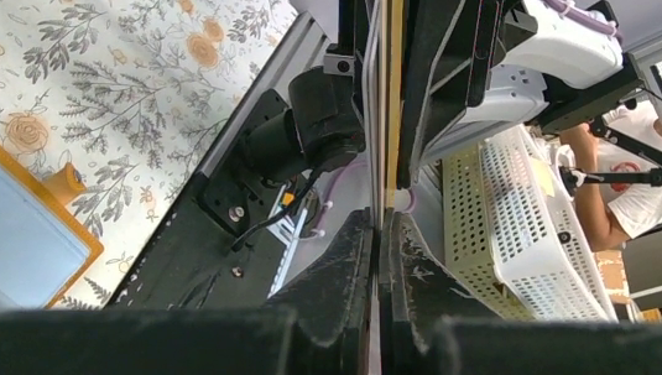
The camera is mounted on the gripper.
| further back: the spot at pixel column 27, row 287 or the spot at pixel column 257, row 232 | spot at pixel column 257, row 232 |
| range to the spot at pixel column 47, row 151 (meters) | 0.398 |
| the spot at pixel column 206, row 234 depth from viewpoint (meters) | 0.481 |
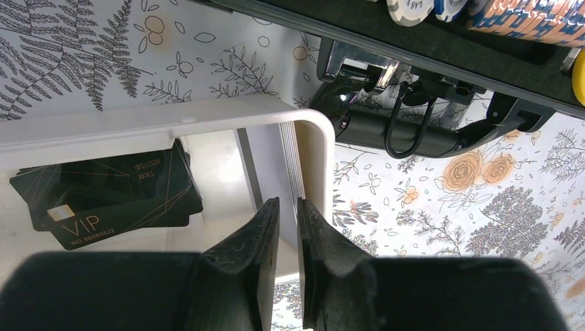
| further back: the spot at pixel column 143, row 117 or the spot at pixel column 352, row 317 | spot at pixel column 143, row 117 |
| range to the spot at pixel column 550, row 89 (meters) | 0.169 |
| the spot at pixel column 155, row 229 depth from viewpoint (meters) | 0.192 |
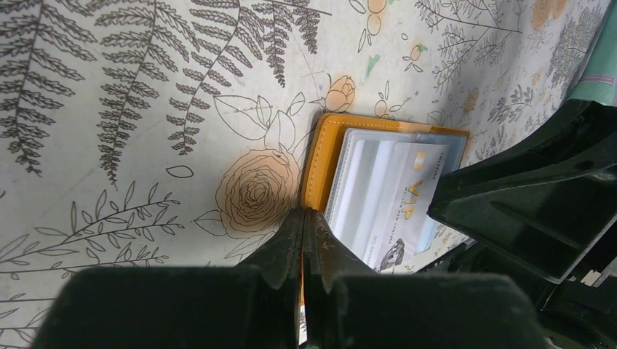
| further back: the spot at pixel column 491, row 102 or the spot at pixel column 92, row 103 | spot at pixel column 491, row 102 |
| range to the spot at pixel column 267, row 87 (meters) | 0.117 |
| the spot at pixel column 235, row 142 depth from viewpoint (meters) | 0.116 |
